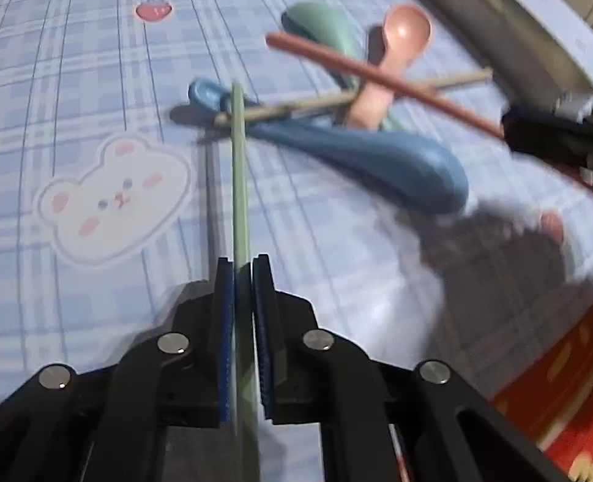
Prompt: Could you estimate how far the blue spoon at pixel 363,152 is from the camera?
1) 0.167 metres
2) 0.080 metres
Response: 1

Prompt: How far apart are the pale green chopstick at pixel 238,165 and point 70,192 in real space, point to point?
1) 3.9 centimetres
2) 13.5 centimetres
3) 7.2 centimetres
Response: 3

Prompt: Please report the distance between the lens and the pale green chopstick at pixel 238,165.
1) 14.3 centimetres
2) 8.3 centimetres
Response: 1

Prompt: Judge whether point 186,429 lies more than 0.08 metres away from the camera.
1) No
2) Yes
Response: 2

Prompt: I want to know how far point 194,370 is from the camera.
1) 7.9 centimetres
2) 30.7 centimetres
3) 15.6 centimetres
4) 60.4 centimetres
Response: 1

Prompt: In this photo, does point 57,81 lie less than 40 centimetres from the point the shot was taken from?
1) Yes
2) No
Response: 1

